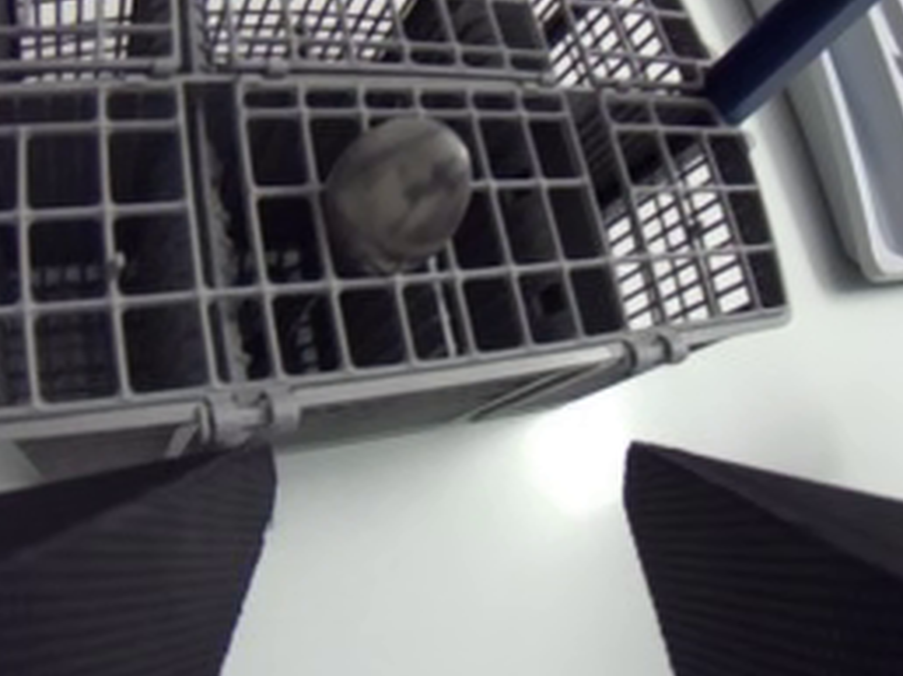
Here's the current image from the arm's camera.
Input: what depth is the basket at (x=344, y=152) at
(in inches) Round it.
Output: roughly 6 in
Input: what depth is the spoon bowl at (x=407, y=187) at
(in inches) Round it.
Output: roughly 6 in
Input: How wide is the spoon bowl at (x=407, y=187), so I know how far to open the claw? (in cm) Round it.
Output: roughly 3 cm
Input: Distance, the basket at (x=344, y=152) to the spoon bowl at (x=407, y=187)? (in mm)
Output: roughly 19 mm
